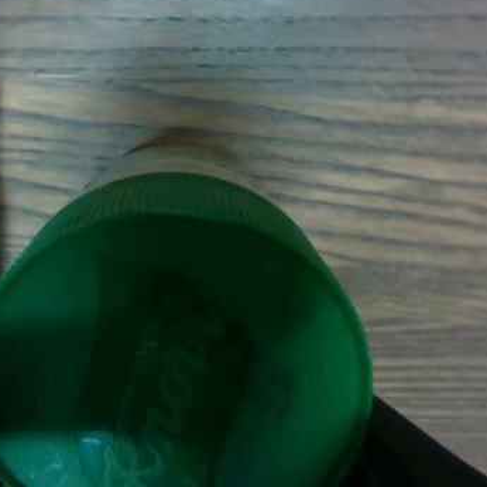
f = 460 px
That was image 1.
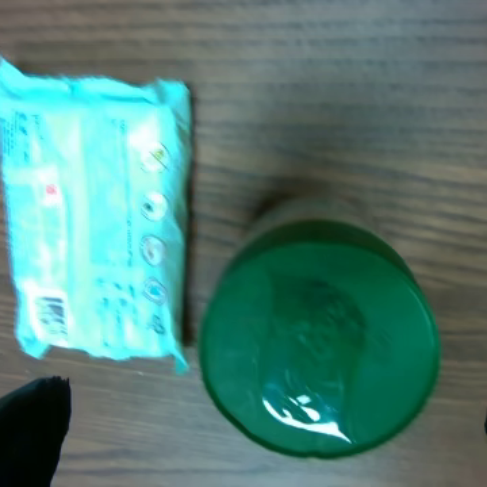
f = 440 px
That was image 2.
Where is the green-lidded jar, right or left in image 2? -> right
